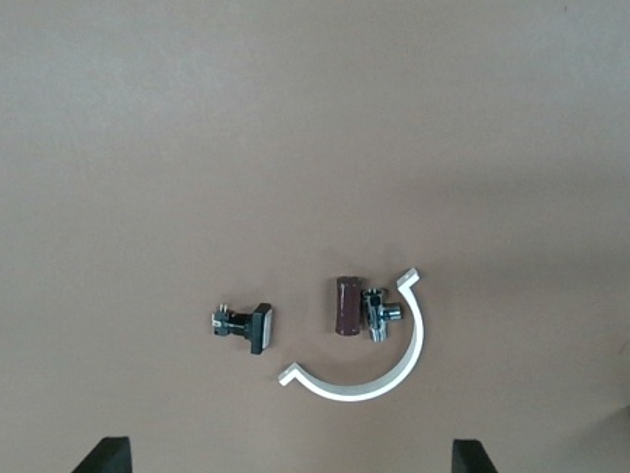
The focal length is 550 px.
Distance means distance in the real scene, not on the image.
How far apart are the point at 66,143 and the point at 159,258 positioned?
152 millimetres

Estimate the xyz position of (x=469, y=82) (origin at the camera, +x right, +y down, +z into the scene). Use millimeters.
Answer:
(158, -158, 562)

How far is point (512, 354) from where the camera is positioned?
62.5cm

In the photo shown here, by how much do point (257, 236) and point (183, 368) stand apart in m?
0.18

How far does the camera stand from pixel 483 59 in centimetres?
55.8

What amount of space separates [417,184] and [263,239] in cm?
17.7

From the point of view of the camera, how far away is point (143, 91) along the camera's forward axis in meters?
0.57

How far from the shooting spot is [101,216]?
0.59 metres

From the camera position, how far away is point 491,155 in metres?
0.58

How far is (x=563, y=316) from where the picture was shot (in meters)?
0.61

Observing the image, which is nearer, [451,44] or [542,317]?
[451,44]

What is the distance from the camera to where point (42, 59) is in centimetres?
55.9

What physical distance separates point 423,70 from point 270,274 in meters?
0.27

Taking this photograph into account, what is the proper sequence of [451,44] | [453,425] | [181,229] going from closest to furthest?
[451,44]
[181,229]
[453,425]

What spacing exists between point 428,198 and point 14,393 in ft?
1.74

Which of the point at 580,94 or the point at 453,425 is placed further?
the point at 453,425

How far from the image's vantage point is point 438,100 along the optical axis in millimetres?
566

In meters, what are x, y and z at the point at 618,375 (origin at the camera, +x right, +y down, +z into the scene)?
(0.362, 0.166, 0.631)

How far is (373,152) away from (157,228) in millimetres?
247

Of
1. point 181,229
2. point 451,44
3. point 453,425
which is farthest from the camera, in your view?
point 453,425

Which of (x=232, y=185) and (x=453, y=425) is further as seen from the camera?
(x=453, y=425)

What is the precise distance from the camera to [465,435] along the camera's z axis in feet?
2.12

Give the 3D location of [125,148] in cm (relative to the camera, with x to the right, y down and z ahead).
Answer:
(-19.8, -9.2, 57.8)
